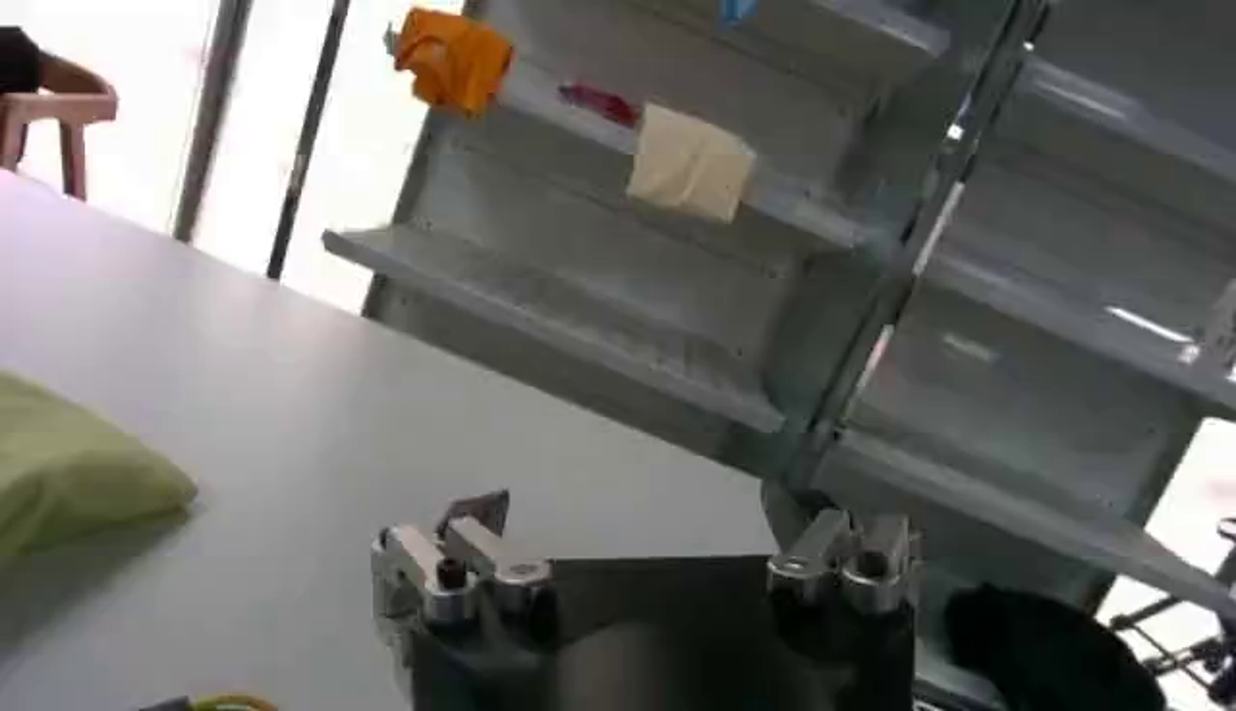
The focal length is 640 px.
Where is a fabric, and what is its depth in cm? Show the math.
Position in the image: (456, 55)
Endpoints: (396, 46), (502, 76)
Apparent span = sqrt((502 - 396)**2 + (76 - 46)**2) = 110 px
Real span ~ 18.7 cm
Distance from the camera = focal length * real span / apparent span = 640 * 18.7 / 110 = 108.8 cm
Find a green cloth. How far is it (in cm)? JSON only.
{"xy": [84, 480], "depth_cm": 27.0}
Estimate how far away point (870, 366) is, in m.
1.04
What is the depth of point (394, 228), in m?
1.36
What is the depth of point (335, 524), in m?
0.33
